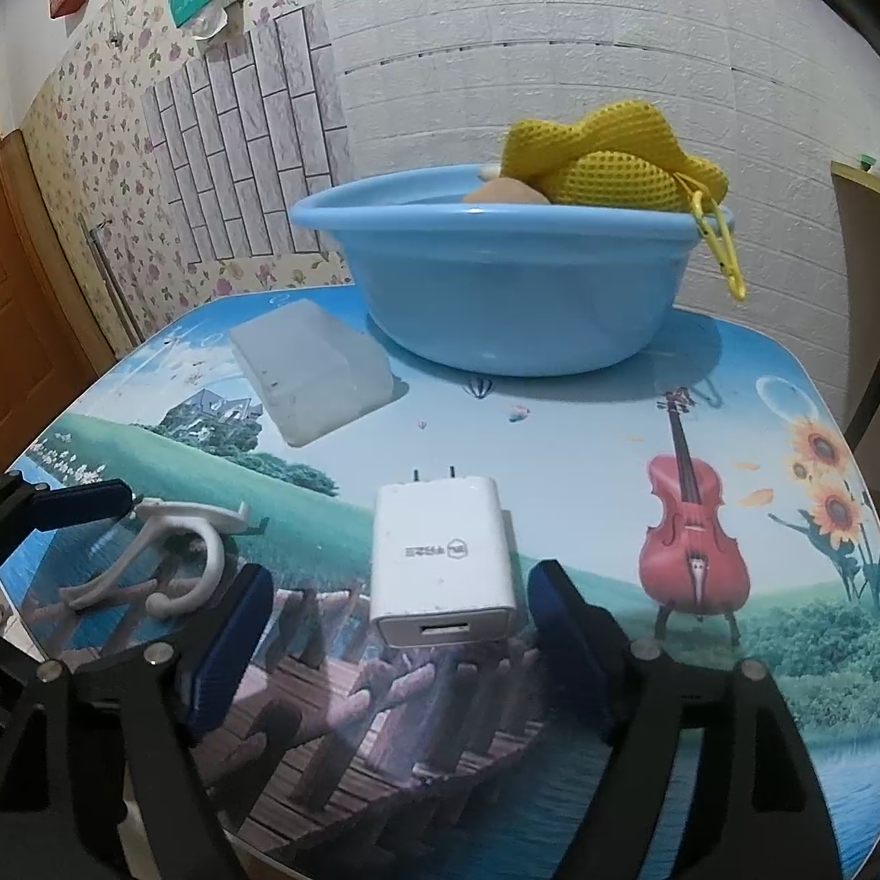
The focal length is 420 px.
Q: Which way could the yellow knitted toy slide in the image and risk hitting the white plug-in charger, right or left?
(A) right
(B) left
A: (B)
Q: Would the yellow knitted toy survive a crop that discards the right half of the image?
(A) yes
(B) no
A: (B)
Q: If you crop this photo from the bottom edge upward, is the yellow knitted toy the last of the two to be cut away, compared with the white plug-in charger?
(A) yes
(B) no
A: (A)
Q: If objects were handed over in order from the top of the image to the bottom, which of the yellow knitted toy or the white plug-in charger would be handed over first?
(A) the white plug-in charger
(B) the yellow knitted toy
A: (B)
